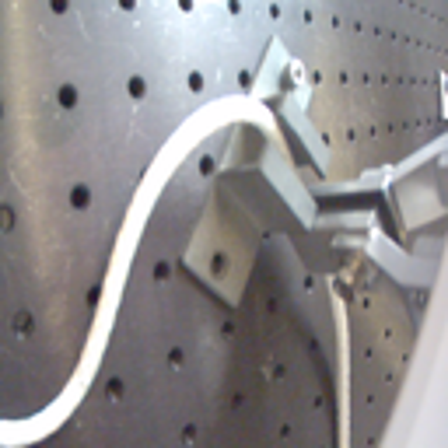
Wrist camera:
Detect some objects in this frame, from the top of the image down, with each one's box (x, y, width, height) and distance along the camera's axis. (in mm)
white cable: [0, 94, 290, 354]; 90 mm
white cable: [326, 280, 24, 168]; 172 mm

